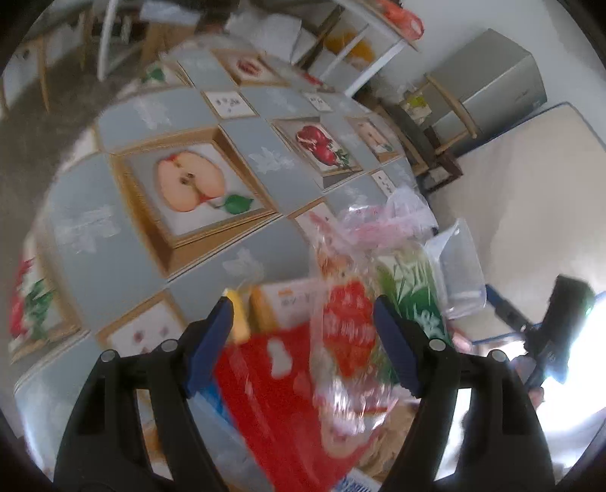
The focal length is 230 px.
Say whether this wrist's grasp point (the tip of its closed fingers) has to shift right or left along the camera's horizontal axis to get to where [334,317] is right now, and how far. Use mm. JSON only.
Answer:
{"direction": "right", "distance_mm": 22}

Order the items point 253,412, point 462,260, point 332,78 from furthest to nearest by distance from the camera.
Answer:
point 332,78 → point 462,260 → point 253,412

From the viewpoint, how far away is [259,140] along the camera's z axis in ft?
0.867

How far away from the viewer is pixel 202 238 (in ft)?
0.591

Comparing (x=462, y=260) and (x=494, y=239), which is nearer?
(x=462, y=260)

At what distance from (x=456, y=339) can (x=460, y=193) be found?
1744mm

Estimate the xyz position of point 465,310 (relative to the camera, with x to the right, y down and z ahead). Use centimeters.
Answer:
(18.5, 7.9, 21.1)

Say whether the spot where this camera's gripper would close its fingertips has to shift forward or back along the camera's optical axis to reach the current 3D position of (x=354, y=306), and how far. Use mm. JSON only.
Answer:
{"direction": "forward", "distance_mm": 43}

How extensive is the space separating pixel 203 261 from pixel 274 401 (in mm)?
117

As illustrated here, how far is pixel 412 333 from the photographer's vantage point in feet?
0.262

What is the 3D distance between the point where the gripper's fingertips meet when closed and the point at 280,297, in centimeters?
4.0

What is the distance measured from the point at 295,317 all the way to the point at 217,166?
6.40 inches

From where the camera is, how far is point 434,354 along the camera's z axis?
0.218 feet

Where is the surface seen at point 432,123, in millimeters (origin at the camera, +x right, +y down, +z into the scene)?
(1024, -944, 1484)

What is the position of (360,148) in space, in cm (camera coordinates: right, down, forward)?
(10.5, -17.5, 40.8)

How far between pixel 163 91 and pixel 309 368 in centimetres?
32.5

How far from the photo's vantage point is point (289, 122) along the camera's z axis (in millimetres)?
318

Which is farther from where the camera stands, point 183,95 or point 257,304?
point 183,95

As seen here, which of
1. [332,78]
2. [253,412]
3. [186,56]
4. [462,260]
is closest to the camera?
[253,412]

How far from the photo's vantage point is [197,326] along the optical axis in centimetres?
8.4

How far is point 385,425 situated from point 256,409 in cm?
16.5

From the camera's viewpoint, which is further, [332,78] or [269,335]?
[332,78]

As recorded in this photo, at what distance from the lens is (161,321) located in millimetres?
136

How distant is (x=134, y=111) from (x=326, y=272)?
0.258 m

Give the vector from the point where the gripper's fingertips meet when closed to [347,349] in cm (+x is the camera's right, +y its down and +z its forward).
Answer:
(3.2, 4.4, 2.4)

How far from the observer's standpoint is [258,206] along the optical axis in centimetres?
22.5

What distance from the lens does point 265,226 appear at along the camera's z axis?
0.726 feet
